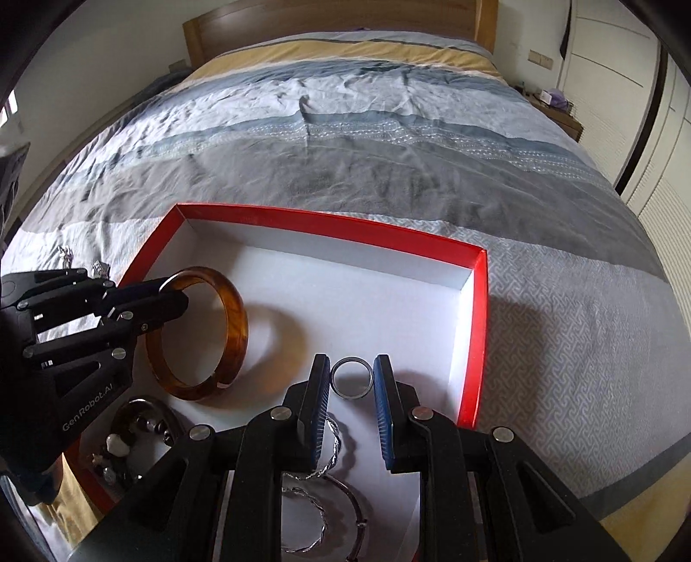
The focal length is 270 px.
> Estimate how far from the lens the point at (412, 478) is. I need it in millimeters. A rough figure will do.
100 mm
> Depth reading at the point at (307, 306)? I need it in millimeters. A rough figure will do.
146 mm
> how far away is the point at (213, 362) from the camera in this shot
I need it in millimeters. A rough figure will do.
132 mm
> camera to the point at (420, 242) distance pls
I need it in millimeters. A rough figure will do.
126 mm
